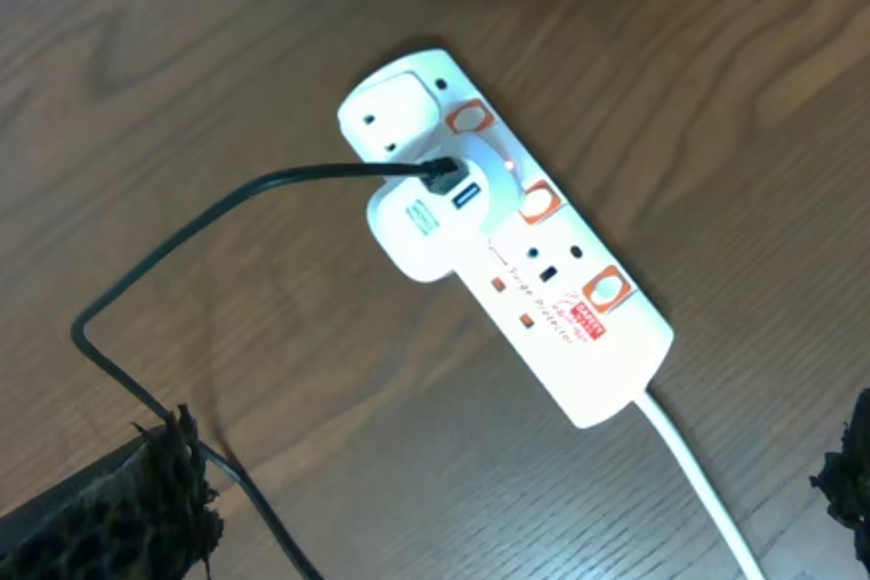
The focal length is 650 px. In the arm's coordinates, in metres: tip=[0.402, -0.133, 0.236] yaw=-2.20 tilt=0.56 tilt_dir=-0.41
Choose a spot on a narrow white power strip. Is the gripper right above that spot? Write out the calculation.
Narrow white power strip: at (485, 224)
Where the gripper would land: (563, 359)
Offset right in the image ≈ -0.033 m
Offset up in the image ≈ 0.062 m
Image right, in the arm's axes = (cos(yaw), sin(yaw)) = (cos(-2.20), sin(-2.20)) = (-0.589, -0.808)
Image up, in the arm's axes = (-sin(yaw), cos(yaw)) = (0.808, -0.589)
Move = offset right * image right + offset up * image up = -0.033 * (-0.589, -0.808) + 0.062 * (0.808, -0.589) = (0.070, -0.010) m
Target = tip + move = (0.402, -0.133) + (0.070, -0.010) = (0.472, -0.143) m
Length of the move = sqrt(0.070^2 + (-0.010)^2) = 0.071 m
Lined up (within 0.02 m)? 0.071 >= 0.02, so no
